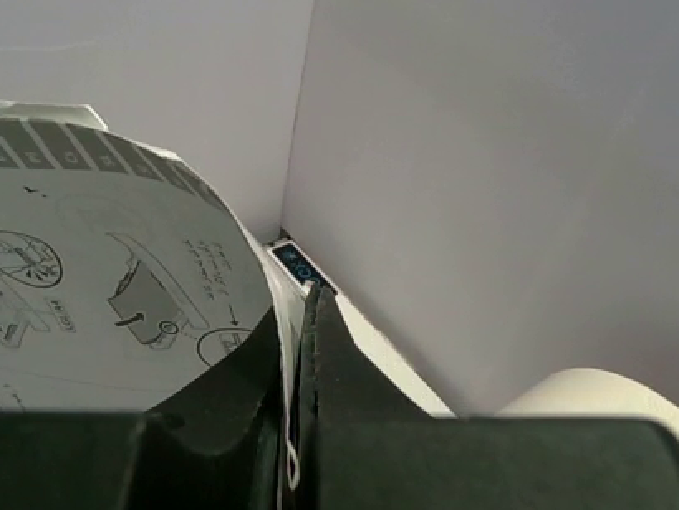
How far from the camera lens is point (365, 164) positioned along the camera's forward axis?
0.761 metres

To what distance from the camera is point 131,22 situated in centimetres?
61.5

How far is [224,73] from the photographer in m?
0.723

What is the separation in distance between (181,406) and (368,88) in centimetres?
66.7

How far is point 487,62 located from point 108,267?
0.498m

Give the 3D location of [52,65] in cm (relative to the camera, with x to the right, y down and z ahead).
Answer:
(-26.7, -17.6, 59.1)

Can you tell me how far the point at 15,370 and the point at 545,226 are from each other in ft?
1.622

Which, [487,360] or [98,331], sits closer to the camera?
[98,331]

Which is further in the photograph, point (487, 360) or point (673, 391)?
point (487, 360)

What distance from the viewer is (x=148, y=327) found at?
0.168 m

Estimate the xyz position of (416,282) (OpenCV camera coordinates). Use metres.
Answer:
(0.089, 0.031, 0.753)

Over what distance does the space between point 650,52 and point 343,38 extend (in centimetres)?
35.0

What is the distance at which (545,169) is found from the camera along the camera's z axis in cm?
56.9

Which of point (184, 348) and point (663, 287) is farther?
point (663, 287)

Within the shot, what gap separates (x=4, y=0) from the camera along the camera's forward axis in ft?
1.741

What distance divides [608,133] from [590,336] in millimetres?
187

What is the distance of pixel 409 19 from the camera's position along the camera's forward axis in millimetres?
635

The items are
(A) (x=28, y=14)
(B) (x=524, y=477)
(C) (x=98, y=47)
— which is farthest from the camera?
(C) (x=98, y=47)

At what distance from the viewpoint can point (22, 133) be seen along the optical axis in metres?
0.134

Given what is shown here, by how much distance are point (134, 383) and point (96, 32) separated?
0.512m

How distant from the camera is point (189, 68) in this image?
68.8 centimetres

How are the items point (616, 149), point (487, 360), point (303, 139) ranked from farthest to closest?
point (303, 139), point (487, 360), point (616, 149)

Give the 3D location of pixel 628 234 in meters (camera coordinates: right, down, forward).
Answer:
(0.236, -0.017, 0.528)
